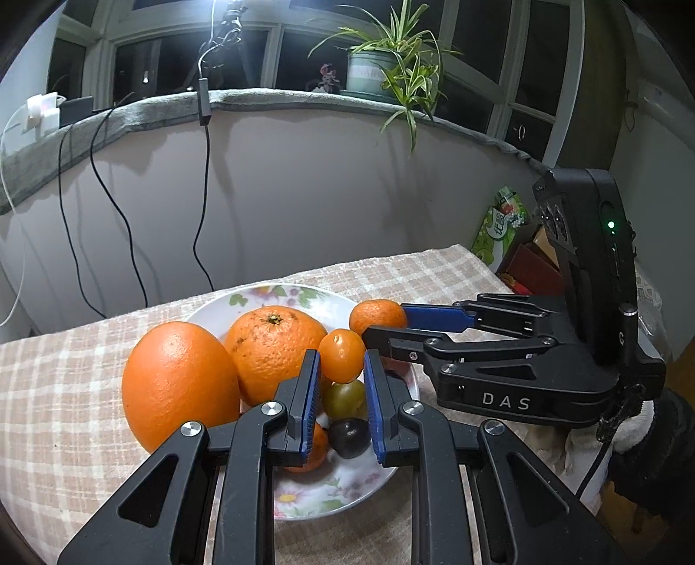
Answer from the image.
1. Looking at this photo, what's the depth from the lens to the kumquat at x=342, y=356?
It's 12.0 centimetres away.
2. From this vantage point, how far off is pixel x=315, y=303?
That's 22.3 centimetres.
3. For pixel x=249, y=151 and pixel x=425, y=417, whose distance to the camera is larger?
The farther one is pixel x=249, y=151.
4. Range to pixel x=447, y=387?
It's roughly 9.6 centimetres from the lens.
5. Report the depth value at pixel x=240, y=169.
Estimated at 34.5 centimetres.
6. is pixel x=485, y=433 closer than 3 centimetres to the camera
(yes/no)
no
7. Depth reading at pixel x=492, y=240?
69.9 centimetres from the camera.
